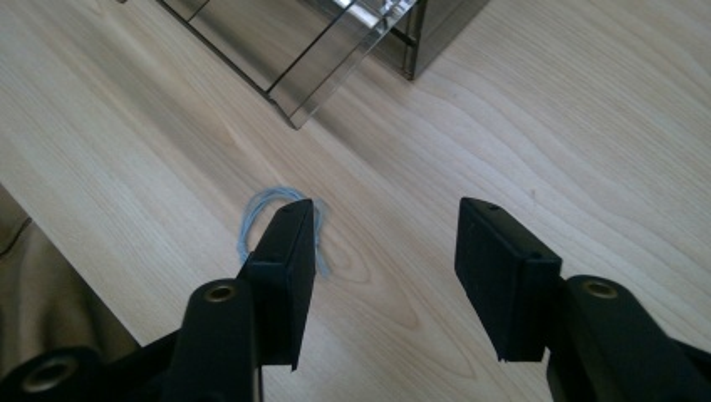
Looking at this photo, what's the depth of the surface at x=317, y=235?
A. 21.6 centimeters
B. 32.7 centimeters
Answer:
A. 21.6 centimeters
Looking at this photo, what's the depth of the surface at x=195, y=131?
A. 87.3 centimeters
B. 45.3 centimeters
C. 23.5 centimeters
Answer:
C. 23.5 centimeters
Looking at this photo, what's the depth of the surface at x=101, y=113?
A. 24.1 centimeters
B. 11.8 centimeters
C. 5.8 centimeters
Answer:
A. 24.1 centimeters
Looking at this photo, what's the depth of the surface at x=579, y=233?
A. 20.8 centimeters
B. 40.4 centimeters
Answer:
A. 20.8 centimeters
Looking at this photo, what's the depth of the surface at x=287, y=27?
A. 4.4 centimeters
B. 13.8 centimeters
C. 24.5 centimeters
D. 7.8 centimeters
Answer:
C. 24.5 centimeters
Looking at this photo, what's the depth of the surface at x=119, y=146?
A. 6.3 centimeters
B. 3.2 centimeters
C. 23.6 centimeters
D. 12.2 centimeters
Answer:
C. 23.6 centimeters
